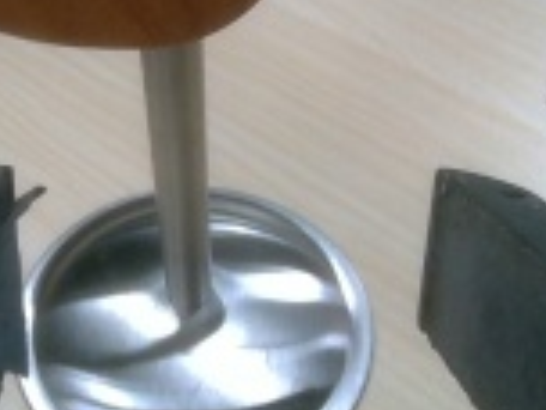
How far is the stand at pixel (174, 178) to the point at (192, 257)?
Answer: about 4.1 centimeters
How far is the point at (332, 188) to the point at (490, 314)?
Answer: about 28.7 centimeters
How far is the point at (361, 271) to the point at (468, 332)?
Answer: about 25.1 centimeters
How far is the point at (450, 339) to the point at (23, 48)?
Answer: about 39.3 centimeters
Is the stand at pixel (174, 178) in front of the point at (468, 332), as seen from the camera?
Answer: no
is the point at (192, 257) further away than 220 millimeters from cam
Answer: yes
